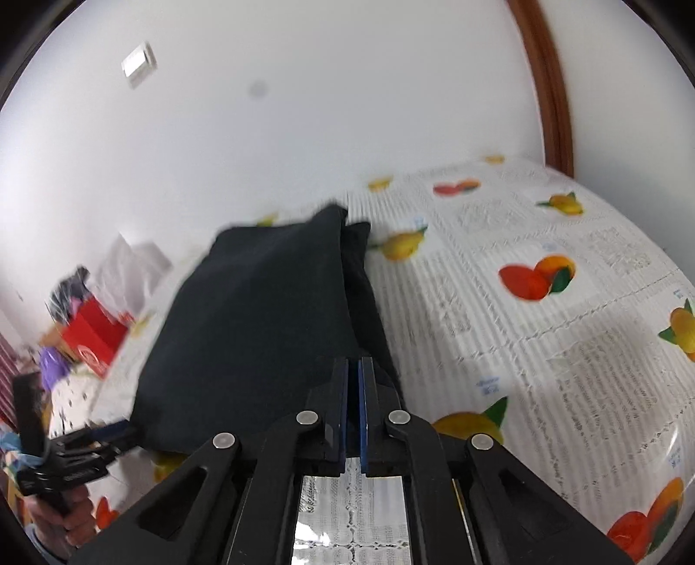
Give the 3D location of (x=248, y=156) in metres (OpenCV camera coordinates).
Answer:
(-0.212, -0.279, 0.462)

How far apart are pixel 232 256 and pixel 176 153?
1.176ft

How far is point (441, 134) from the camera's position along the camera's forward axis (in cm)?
43.7

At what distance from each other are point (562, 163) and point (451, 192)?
1.082ft

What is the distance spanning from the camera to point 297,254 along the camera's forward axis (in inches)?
8.78

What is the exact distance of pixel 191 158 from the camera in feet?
1.472

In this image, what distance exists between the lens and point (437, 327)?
20.8 cm

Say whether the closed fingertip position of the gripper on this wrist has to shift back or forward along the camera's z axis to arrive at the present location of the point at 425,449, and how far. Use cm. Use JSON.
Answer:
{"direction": "back", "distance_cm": 6.7}

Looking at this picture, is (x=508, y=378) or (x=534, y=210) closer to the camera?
(x=508, y=378)

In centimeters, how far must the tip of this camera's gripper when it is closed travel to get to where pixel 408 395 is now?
6.7

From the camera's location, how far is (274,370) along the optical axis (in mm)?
156

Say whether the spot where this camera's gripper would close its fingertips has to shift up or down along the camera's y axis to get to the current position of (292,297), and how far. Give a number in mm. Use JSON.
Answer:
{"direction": "up", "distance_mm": 35}

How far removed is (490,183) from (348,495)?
44.5 centimetres

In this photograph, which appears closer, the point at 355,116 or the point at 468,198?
the point at 468,198

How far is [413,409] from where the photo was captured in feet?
0.539

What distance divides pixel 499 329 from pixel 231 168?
551mm

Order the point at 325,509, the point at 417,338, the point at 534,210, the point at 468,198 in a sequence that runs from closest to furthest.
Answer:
the point at 325,509 < the point at 417,338 < the point at 534,210 < the point at 468,198

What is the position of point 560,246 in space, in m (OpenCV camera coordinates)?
(0.221, -0.051, 0.220)

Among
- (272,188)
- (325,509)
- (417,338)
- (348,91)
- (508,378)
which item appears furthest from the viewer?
(272,188)

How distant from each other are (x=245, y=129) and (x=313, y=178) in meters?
0.179

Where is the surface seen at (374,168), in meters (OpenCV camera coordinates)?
(0.042, -0.249, 0.488)

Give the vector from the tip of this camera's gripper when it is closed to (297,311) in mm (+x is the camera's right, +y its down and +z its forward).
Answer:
(-38, -25, 49)

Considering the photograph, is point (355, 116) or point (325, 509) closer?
point (325, 509)

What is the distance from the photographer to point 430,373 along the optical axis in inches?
7.11

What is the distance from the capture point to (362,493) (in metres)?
0.130

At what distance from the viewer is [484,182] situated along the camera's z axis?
0.372 meters

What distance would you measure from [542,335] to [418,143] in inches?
17.03
